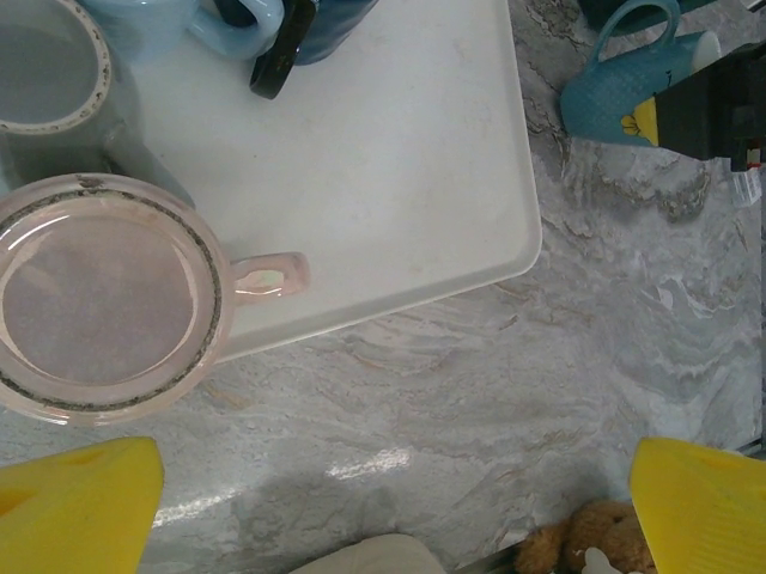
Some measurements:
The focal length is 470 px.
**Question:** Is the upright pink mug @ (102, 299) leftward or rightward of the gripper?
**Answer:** Left.

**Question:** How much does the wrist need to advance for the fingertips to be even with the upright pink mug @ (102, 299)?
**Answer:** Roughly 6.4 centimetres.

